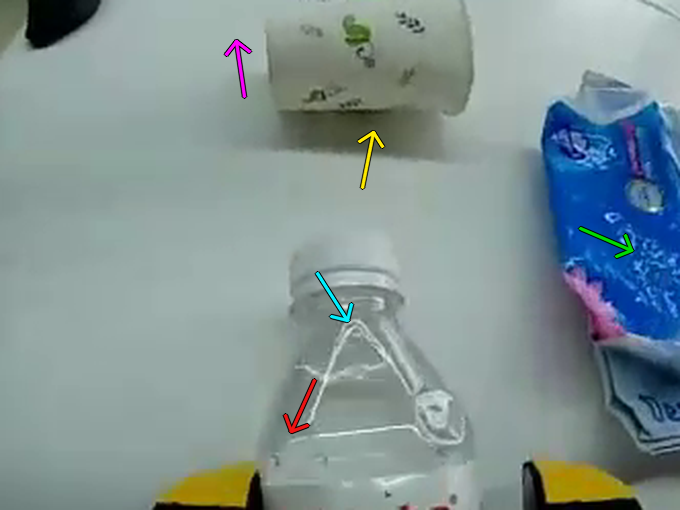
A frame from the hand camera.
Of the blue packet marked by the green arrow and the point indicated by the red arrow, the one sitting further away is the blue packet marked by the green arrow.
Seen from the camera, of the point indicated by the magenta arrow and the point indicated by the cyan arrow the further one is the point indicated by the magenta arrow.
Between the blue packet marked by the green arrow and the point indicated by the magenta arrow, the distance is 9.1 in.
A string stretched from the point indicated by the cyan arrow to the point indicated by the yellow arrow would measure 4.7 in.
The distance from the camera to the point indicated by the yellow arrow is 7.7 in.
